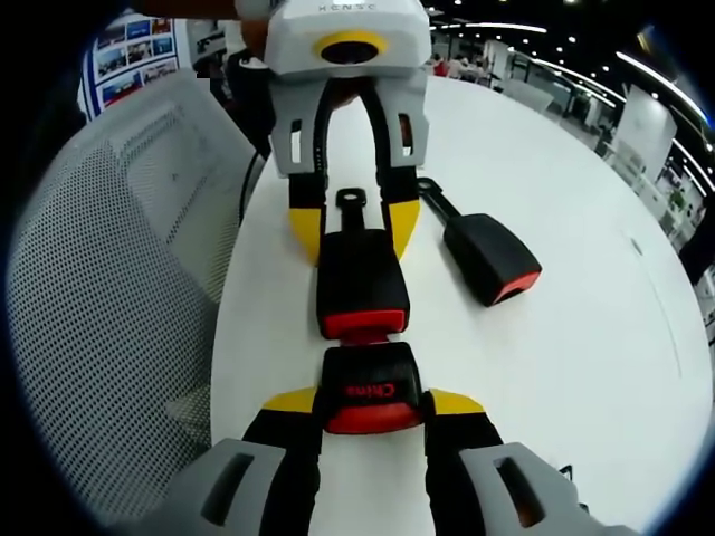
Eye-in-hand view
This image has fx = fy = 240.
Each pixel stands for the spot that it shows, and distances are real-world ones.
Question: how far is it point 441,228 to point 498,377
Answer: 14.0cm

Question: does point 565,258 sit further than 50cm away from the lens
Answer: no

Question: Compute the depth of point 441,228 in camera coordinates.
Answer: 21.1cm

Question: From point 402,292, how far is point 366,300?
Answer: 2.2cm

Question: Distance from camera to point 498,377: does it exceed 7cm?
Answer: yes

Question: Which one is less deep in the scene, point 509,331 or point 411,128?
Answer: point 411,128

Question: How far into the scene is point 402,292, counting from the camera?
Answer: 13.7cm

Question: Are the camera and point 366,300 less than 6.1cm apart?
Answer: no

